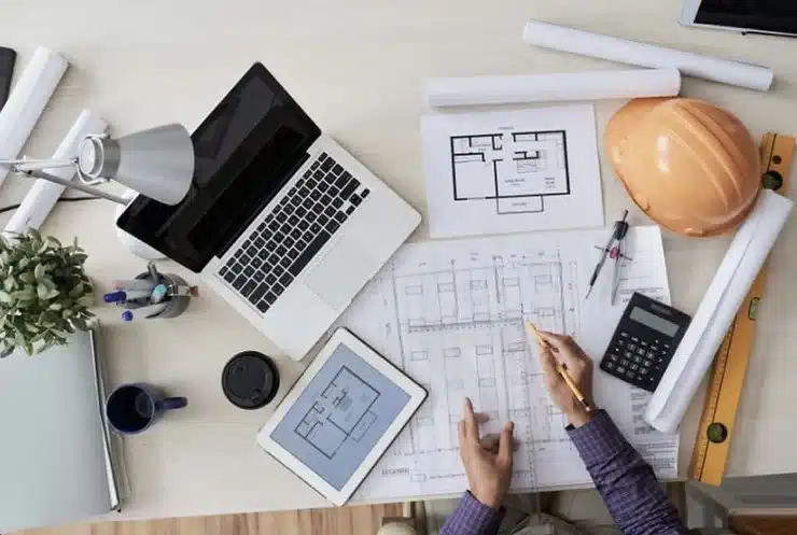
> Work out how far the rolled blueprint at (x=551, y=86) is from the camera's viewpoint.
2.02 m
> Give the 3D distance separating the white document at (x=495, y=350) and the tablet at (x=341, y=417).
0.28 m
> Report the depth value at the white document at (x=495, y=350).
2.02 m
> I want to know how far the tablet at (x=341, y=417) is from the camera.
2.01 m
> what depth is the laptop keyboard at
2.02 m
